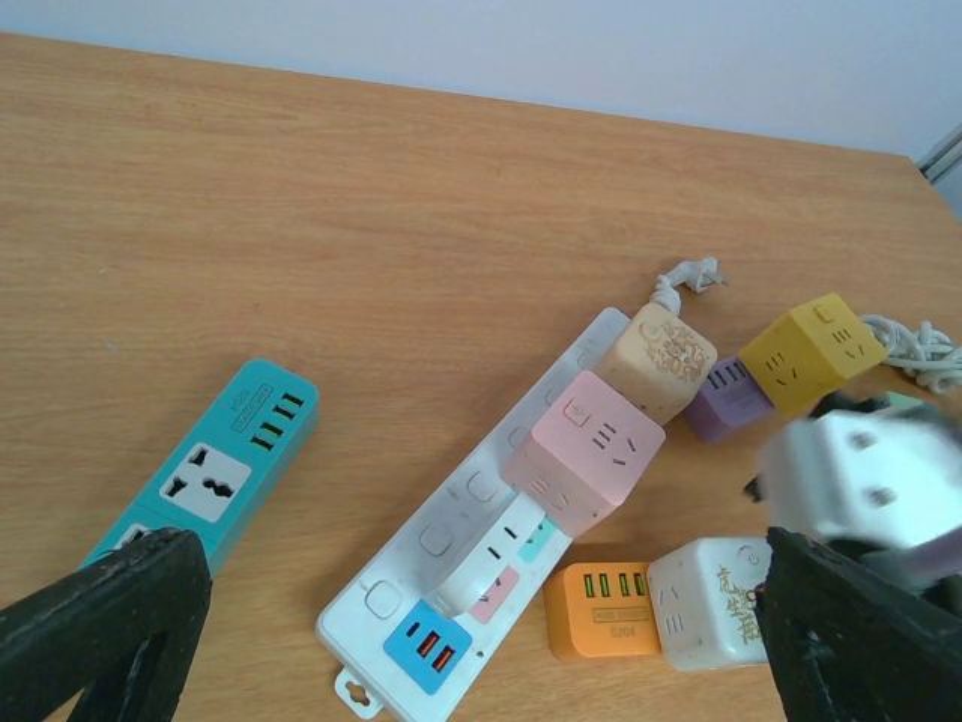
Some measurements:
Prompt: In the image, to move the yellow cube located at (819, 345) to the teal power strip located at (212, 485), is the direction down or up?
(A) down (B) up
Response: A

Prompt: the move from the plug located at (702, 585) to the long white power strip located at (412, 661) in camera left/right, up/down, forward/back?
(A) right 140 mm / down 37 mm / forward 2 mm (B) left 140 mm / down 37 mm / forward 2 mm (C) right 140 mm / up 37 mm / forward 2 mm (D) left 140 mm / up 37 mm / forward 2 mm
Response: B

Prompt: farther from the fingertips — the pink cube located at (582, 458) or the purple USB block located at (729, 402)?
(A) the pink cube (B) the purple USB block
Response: B

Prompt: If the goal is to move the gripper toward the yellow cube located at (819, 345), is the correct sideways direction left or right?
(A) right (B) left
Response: A

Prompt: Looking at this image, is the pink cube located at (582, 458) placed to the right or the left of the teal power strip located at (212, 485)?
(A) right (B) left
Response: A

